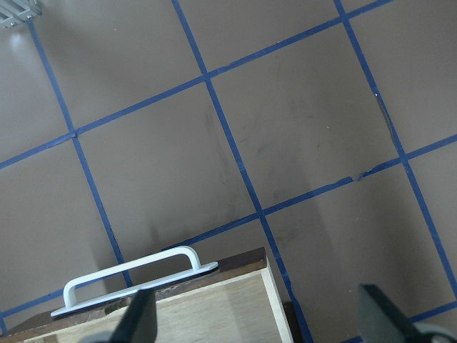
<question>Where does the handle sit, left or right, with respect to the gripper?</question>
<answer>left</answer>
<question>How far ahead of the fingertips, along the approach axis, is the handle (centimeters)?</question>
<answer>~22.0 cm</answer>
